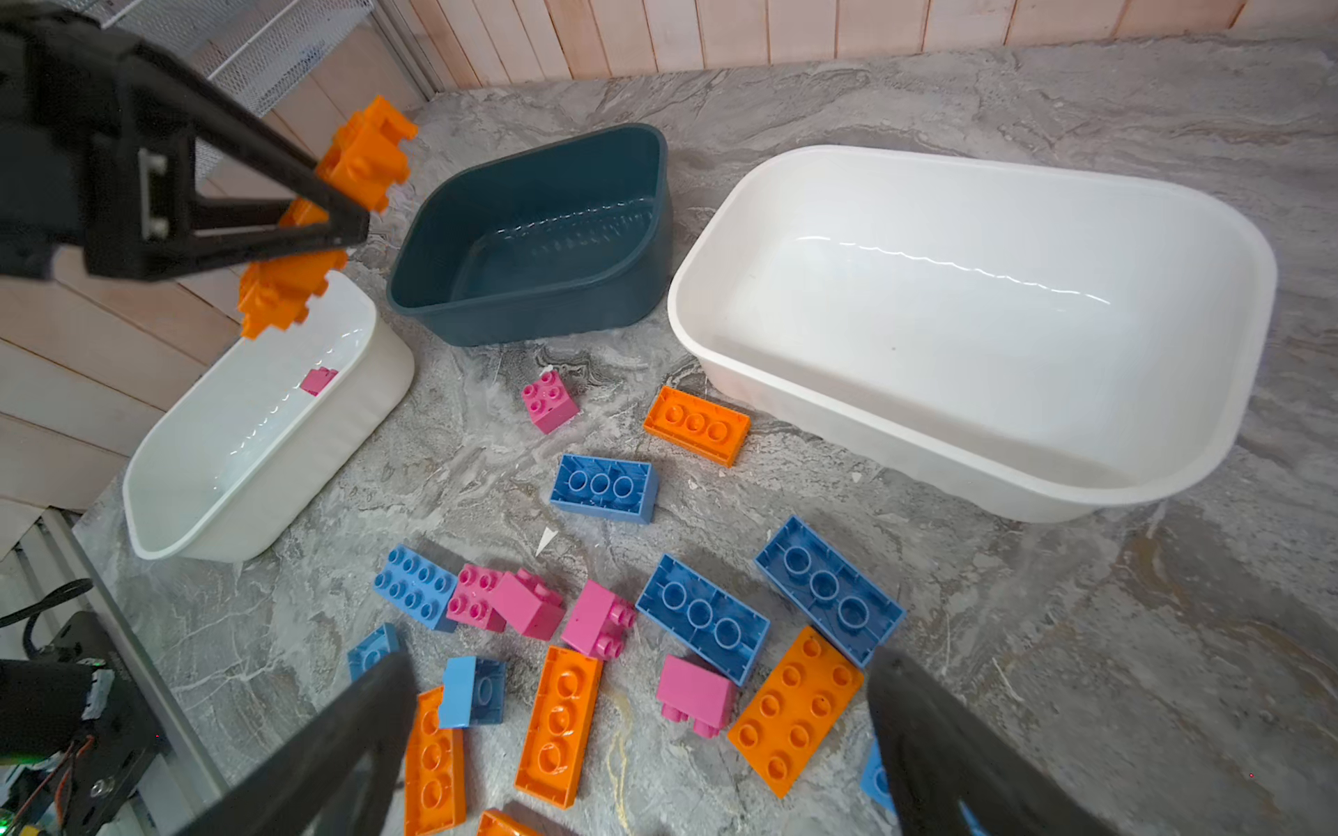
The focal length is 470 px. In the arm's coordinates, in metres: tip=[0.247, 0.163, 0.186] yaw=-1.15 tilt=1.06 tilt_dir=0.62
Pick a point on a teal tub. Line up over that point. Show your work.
Teal tub: at (534, 240)
Spot straight below the gripper: (746, 700)
Offset right in the image ≈ -0.157 m
Offset up in the image ≈ 0.371 m
Image right, in the arm's axes = (cos(yaw), sin(yaw)) = (cos(-1.15), sin(-1.15)) = (0.408, -0.913)
Image up, in the arm's axes = (-sin(yaw), cos(yaw)) = (0.913, 0.408)
Move = offset right × image right + offset up × image up = -0.157 × (0.408, -0.913) + 0.371 × (0.913, 0.408) = (0.275, 0.295) m
Goal = tip + move = (0.247, 0.163) + (0.275, 0.295) = (0.522, 0.458) m
Distance to move = √(0.275² + 0.295²) = 0.403 m
Lined up to begin with (within 0.02 m)? 0.403 ≥ 0.02, so no
